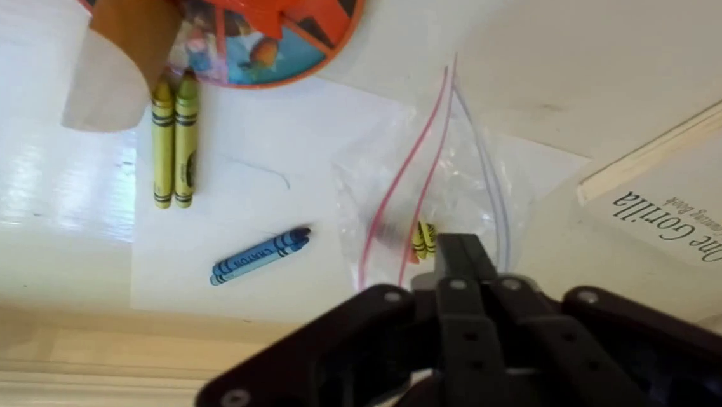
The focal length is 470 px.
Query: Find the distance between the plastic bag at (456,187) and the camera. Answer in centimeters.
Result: About 25.5 cm.
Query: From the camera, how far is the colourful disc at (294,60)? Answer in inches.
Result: About 7.0 in.
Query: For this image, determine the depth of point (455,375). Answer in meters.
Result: About 0.084 m.
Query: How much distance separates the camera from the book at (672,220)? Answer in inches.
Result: About 10.7 in.
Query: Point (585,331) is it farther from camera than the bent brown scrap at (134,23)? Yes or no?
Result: No.
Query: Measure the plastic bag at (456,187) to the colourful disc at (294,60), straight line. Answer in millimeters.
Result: About 118 mm.
